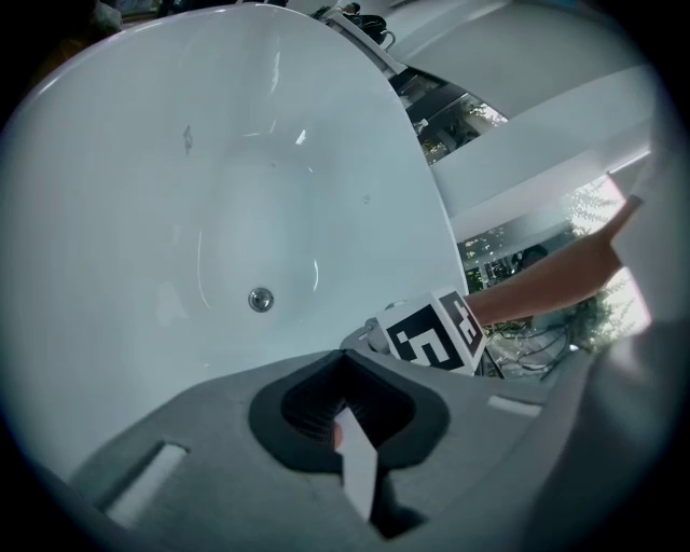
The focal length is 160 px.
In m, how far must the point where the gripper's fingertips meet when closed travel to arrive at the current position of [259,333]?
0.39

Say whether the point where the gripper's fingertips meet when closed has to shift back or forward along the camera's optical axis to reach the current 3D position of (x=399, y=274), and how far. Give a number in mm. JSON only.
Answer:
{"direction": "forward", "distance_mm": 282}

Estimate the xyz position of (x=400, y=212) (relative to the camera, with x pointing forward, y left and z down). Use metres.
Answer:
(0.426, -0.156, -0.168)

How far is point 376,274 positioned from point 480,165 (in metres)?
0.43

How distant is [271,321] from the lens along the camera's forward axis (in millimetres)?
422

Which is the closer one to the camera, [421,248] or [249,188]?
[421,248]

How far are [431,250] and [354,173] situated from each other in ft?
1.44

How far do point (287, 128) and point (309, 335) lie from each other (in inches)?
32.76

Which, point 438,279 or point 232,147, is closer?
point 438,279

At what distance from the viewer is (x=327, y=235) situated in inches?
22.52

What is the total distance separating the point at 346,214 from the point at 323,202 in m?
0.13

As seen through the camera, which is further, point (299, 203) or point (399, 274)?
point (299, 203)

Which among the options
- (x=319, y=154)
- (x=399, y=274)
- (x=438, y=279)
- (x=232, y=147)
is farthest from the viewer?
(x=319, y=154)

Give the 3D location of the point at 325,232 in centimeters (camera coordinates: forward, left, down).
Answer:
(57.9, 7.0, -14.8)

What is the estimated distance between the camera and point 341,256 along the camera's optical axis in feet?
1.72

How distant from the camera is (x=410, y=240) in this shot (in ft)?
1.28

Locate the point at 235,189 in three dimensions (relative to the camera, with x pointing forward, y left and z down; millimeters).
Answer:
(463, 374, -288)

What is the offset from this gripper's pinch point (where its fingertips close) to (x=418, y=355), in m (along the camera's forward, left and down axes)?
(0.009, -0.053, 0.014)

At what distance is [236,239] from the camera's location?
0.43 meters

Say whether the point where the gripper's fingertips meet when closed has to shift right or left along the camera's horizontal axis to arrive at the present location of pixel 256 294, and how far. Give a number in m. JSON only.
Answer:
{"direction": "left", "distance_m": 0.255}

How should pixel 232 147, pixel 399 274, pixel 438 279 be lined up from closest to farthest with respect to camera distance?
pixel 438 279 < pixel 399 274 < pixel 232 147

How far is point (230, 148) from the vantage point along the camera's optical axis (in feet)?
1.49

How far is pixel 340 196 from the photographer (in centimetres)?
59.5

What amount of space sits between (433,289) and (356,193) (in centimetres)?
42.3

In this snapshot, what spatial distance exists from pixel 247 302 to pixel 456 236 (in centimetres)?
68.4

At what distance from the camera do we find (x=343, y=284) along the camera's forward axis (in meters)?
0.49

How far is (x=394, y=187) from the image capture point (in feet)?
1.50
